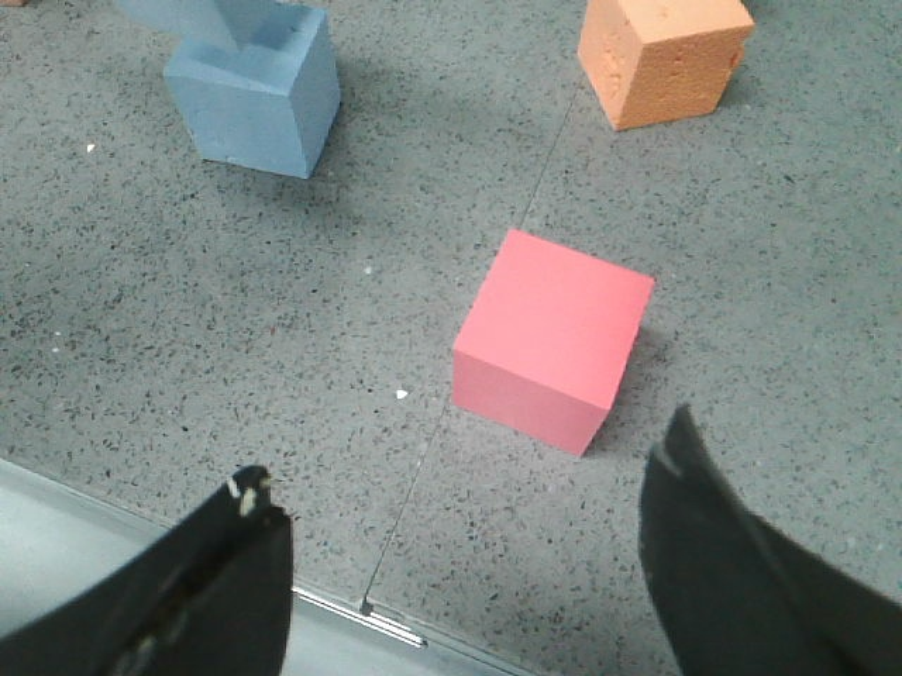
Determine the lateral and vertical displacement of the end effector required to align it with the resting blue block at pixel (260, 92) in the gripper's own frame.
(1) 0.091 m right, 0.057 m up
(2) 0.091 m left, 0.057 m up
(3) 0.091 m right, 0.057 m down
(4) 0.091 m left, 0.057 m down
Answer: (2) 0.091 m left, 0.057 m up
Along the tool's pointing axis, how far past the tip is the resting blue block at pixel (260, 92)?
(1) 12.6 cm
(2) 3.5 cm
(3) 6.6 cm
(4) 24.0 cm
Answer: (4) 24.0 cm
